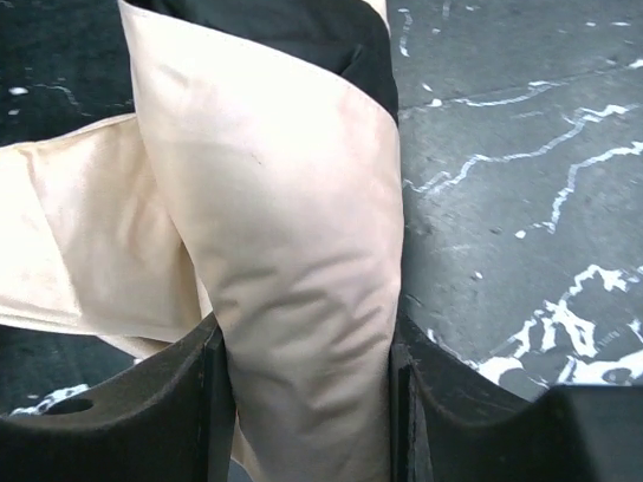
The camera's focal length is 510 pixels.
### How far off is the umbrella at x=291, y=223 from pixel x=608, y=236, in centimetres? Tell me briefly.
About 10.8 centimeters apart.

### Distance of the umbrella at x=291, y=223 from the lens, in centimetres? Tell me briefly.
Maybe 10.2 centimeters.

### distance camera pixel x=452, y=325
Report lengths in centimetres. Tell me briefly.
16.3 centimeters.

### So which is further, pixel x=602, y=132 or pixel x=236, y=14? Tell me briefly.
Pixel x=602, y=132 is further.

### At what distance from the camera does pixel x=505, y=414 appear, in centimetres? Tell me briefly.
Estimated at 6.6 centimeters.

